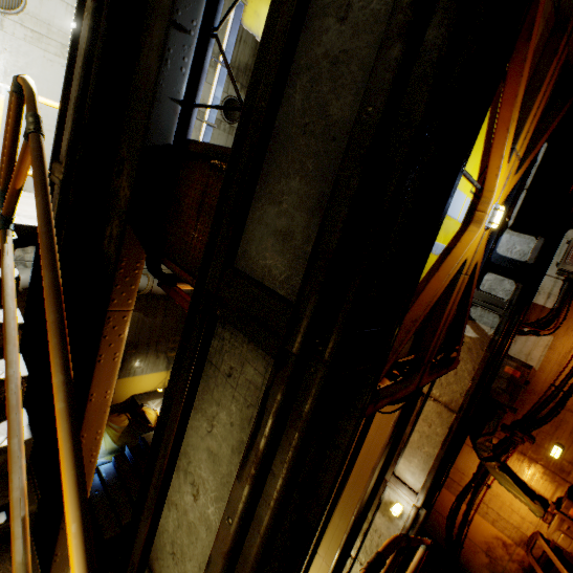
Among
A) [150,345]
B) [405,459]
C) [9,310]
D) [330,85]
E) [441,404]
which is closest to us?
[330,85]

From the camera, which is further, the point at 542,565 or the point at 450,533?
the point at 450,533

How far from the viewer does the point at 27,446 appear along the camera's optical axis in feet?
7.70

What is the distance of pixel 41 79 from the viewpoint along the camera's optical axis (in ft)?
24.1

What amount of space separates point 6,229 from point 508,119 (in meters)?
3.89

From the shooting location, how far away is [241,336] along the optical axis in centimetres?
139

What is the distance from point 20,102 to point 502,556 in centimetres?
968

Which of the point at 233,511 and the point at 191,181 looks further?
the point at 191,181

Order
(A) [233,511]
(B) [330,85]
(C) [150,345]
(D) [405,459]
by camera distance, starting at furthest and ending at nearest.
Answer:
1. (C) [150,345]
2. (D) [405,459]
3. (A) [233,511]
4. (B) [330,85]

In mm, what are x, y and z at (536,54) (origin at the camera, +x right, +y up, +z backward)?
(1936, 1793, -2456)

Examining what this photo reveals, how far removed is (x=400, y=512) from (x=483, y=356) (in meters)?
2.61

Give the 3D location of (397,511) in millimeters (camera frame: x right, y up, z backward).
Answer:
(1597, -3199, -4932)

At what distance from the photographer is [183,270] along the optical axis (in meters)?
2.90

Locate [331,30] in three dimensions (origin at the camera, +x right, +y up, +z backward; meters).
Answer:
(0.16, 0.89, -1.11)

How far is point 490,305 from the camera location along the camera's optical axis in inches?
167

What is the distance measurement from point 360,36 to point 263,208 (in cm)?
66

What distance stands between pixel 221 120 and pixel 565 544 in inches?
493

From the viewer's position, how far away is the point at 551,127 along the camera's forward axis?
115 inches

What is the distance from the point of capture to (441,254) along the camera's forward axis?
8.74 feet

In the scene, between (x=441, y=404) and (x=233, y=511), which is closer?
(x=233, y=511)

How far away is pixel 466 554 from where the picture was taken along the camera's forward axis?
22.3ft

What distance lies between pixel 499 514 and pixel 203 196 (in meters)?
7.78

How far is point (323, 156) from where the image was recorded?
44.2 inches
